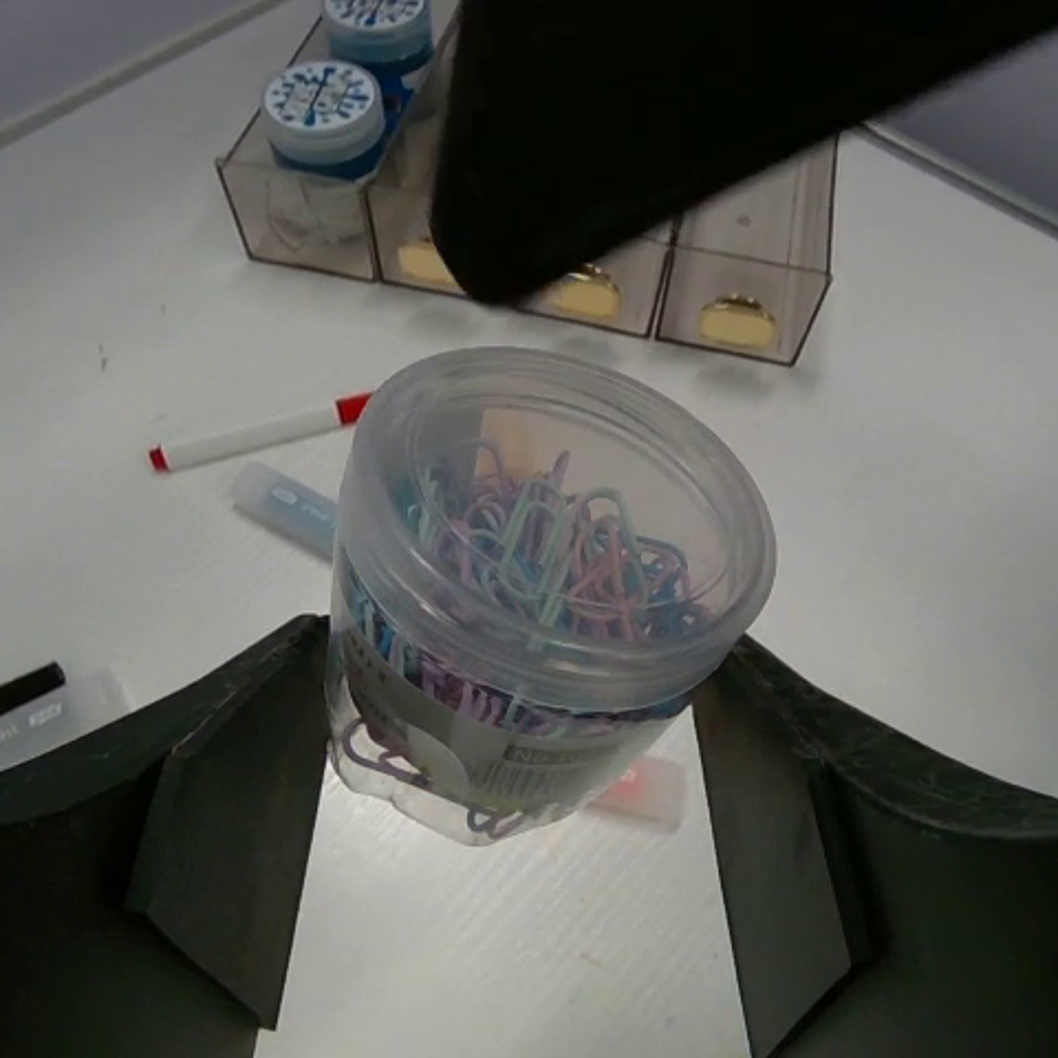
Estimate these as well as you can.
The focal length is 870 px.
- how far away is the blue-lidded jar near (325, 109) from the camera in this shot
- 447 millimeters.
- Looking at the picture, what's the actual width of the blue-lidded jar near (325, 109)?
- 61 millimeters.
